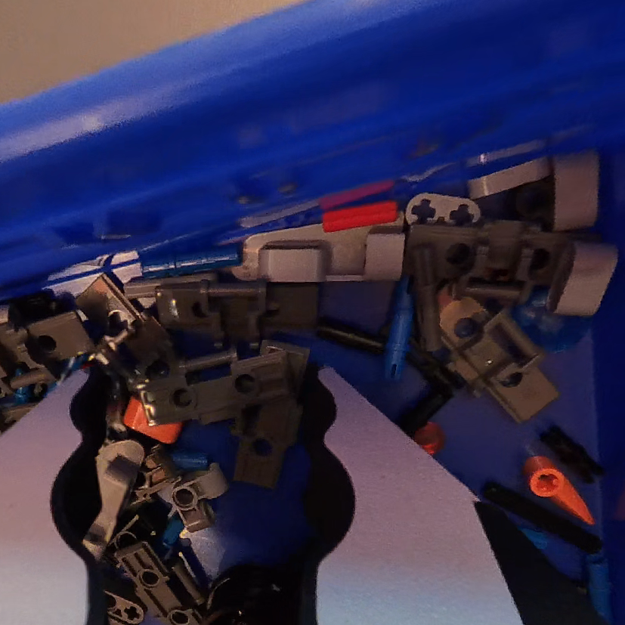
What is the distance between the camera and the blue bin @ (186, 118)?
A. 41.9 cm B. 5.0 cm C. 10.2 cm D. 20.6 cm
B
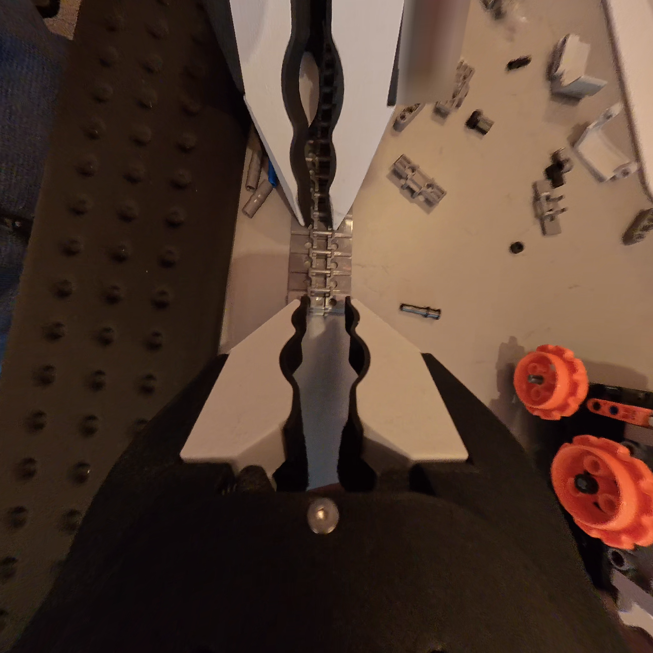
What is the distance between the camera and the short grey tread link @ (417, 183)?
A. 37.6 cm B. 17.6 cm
B
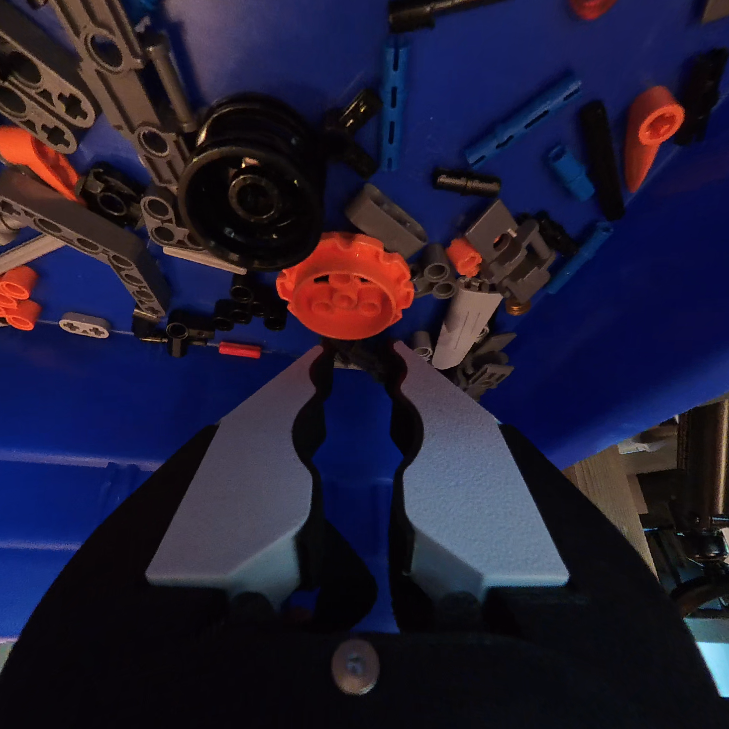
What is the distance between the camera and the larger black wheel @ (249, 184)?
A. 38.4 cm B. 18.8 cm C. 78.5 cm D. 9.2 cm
D
